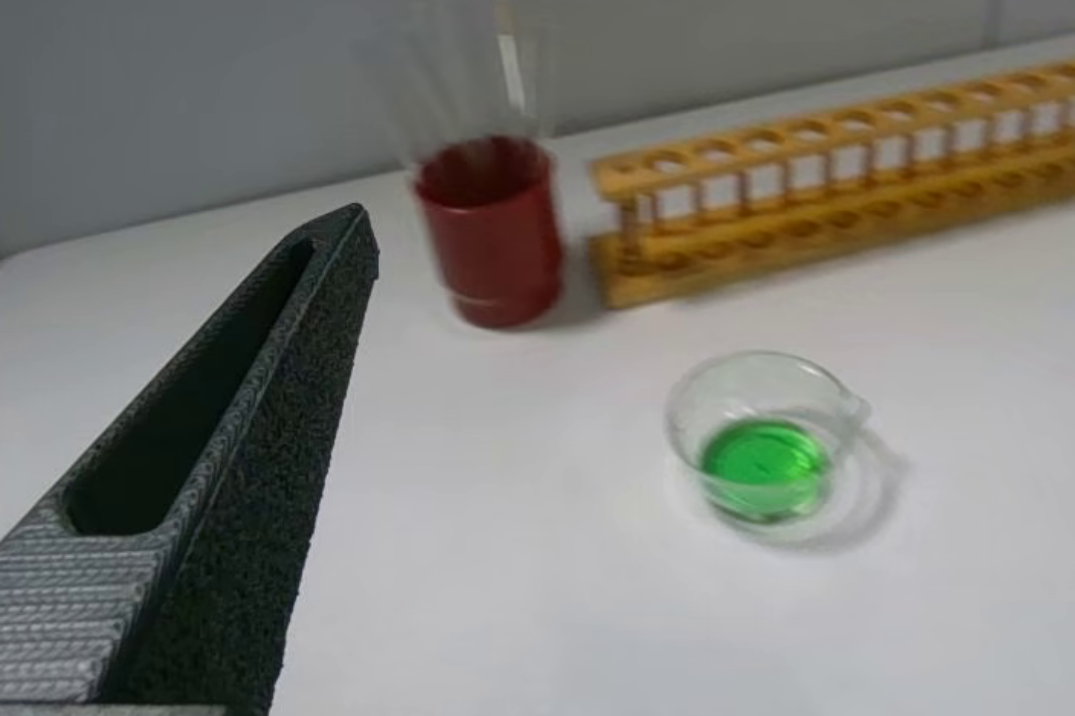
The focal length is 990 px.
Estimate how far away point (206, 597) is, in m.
0.079
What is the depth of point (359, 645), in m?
0.419
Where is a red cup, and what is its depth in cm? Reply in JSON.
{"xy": [486, 177], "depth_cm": 57.4}
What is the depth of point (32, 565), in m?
0.072
